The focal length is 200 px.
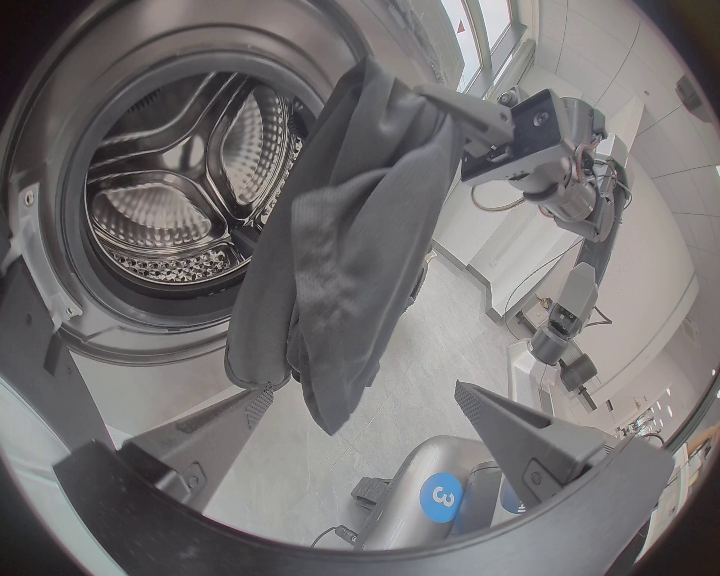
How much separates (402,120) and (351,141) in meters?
0.033

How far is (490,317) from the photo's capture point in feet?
5.499

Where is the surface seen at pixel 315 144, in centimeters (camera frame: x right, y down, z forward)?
(-2.4, -7.8, 8.9)

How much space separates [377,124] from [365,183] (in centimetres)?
3.5

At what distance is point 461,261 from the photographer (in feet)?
7.537

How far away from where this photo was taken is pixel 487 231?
198.4cm

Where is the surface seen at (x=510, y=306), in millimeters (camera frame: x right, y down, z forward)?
(1429, 171, 1552)

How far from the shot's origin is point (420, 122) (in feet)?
0.288

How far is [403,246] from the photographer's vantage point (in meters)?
0.088

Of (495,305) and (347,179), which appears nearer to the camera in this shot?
(347,179)

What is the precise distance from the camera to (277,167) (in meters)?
0.450

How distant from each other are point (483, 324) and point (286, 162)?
68.73 inches

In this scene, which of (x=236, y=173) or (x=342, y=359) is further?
(x=236, y=173)

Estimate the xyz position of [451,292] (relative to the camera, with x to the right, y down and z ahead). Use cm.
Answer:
(81.1, 4.1, 162.2)

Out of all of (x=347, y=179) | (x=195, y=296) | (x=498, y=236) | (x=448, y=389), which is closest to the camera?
(x=347, y=179)

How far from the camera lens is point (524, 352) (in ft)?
1.144

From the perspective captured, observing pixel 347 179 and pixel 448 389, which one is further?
pixel 448 389

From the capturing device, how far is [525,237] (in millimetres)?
1826

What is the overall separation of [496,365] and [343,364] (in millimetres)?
1475

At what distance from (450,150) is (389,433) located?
2.303 ft

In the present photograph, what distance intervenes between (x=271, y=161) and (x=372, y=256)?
1.715 feet

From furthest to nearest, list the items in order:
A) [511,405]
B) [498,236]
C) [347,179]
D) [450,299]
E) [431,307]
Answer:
[498,236] > [450,299] > [431,307] > [347,179] > [511,405]

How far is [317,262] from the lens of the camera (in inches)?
3.24
